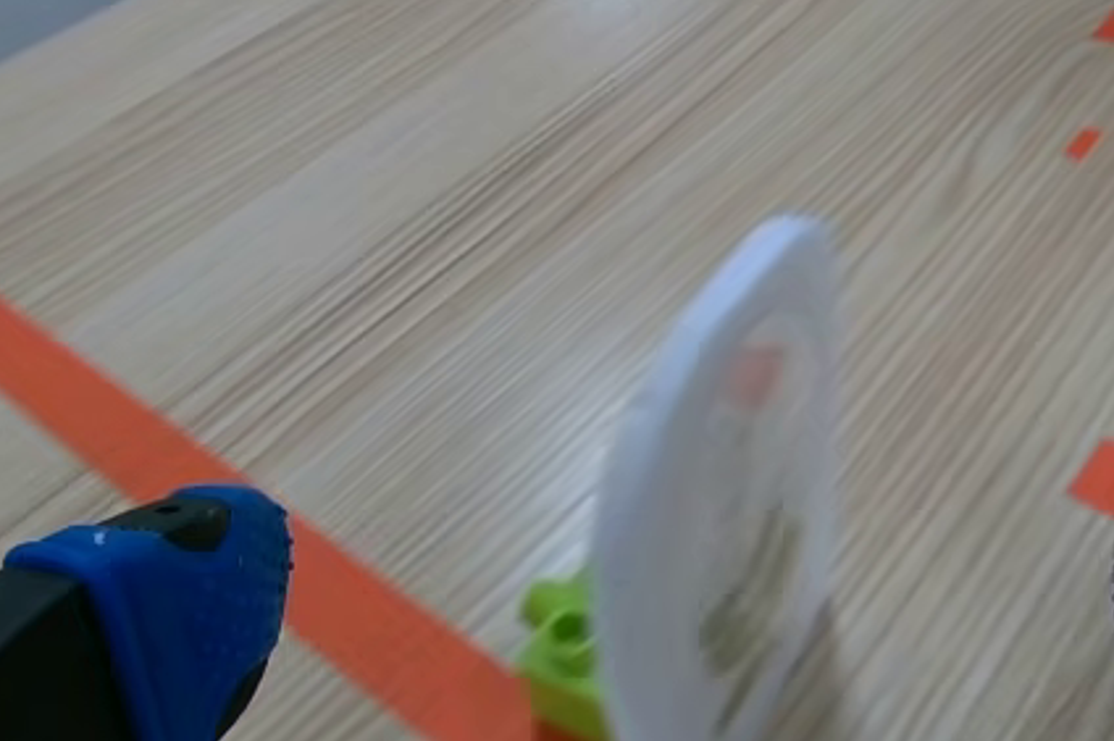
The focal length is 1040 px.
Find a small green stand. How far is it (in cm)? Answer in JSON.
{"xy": [566, 660], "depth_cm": 17.4}
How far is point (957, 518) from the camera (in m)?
0.206
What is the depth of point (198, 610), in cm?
9.5
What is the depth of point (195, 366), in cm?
25.4
